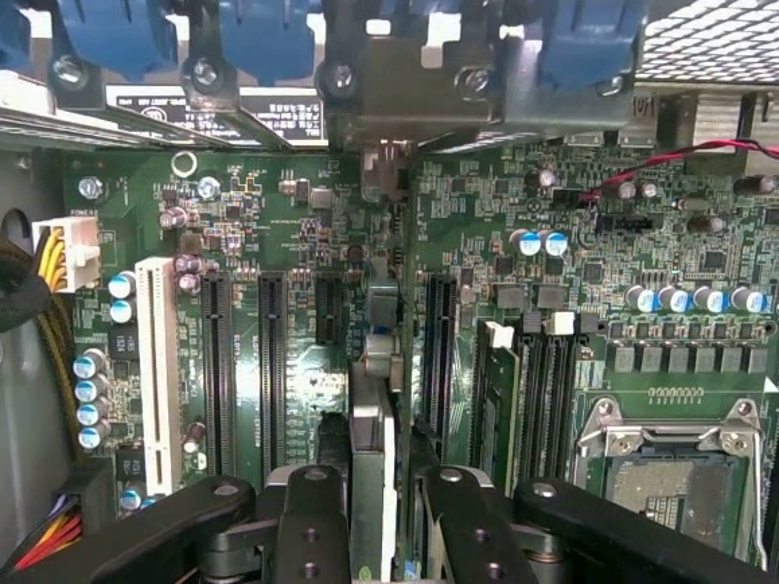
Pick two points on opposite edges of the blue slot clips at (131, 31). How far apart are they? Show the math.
True size ~ 1.3 cm
Edge pixels: (65, 31), (175, 31)
Size in the image = 175 - 65 = 110 px
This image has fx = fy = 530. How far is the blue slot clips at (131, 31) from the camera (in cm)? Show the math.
Depth = focal length * true size / size in the image = 530 * 1.3 / 110 = 6.3 cm
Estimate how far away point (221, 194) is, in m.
0.188
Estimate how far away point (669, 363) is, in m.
0.196
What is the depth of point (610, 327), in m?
0.199
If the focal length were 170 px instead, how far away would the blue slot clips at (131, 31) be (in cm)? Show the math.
Depth = focal length * true size / size in the image = 170 * 1.3 / 110 = 2.0 cm
